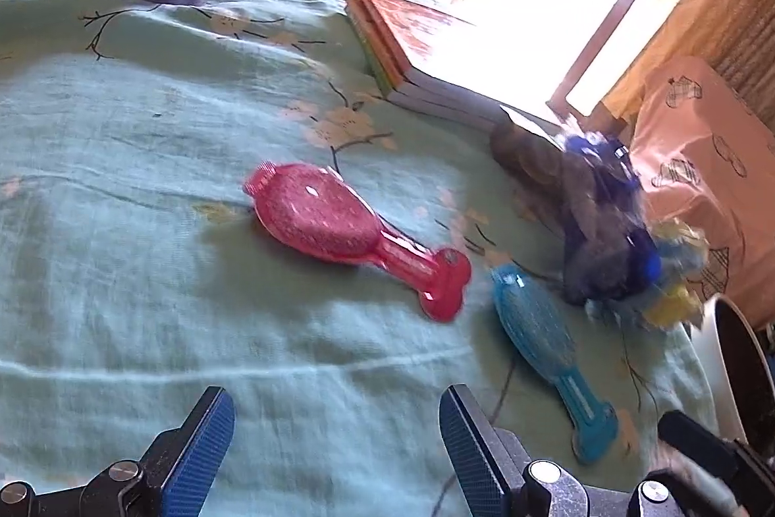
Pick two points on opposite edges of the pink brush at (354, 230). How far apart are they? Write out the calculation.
True size ≈ 10.6 cm
Edge pixels: (248, 177), (466, 286)
Apparent size = √((466 - 248)² + (286 - 177)²) = 244 px
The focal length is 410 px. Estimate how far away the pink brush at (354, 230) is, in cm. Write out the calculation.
Distance from the camera = focal length × true size / apparent size = 410 × 10.6 / 244 = 17.8 cm
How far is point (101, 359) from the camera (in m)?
0.12
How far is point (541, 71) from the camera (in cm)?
211.3
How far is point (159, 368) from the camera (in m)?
0.12
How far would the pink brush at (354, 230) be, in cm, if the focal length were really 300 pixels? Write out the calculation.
Distance from the camera = focal length × true size / apparent size = 300 × 10.6 / 244 = 13.0 cm
